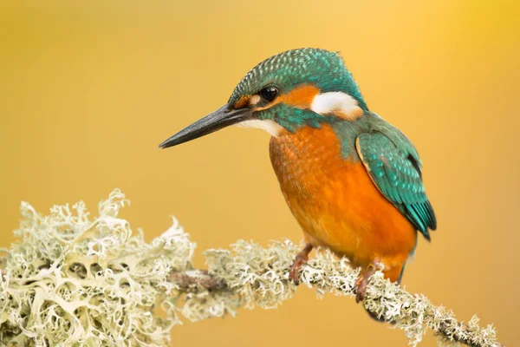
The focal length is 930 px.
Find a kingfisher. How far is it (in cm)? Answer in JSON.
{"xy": [331, 162], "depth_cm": 32.3}
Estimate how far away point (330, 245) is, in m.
0.334
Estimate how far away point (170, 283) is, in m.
0.296
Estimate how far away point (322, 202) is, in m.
0.323
